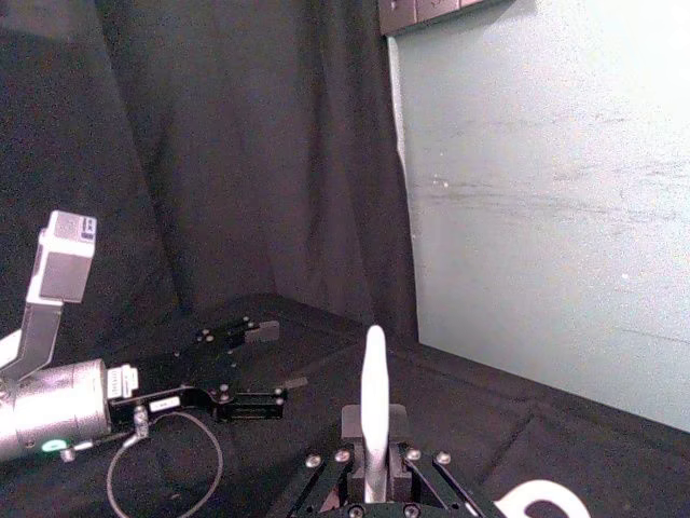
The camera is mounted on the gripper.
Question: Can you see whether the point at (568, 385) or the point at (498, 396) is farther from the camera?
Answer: the point at (568, 385)

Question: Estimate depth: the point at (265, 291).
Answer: Around 89.0 centimetres.

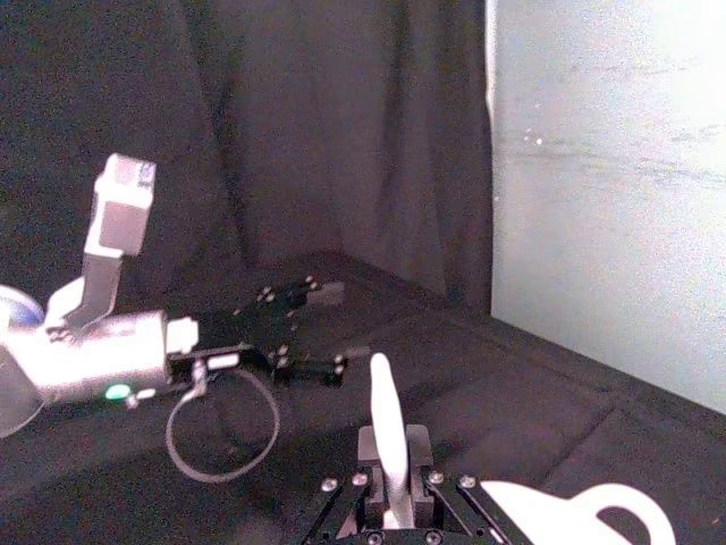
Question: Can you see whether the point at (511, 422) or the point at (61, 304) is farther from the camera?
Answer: the point at (511, 422)

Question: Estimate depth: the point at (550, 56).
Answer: Around 71.6 centimetres.

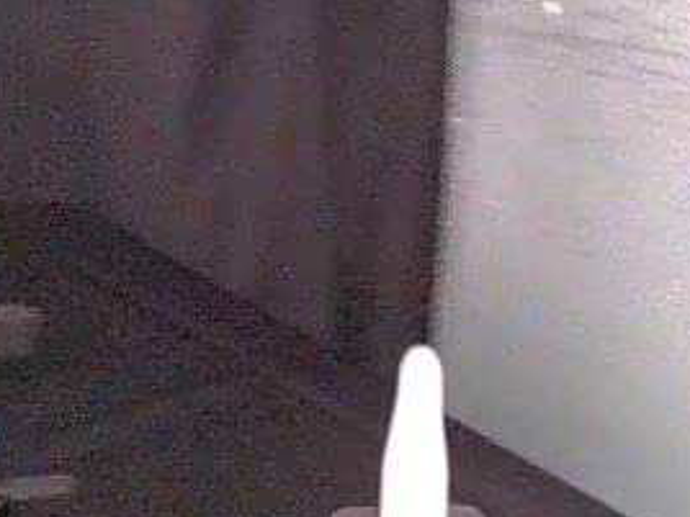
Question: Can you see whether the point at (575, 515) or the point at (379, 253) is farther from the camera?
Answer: the point at (379, 253)

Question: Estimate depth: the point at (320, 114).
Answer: Around 87.4 centimetres.

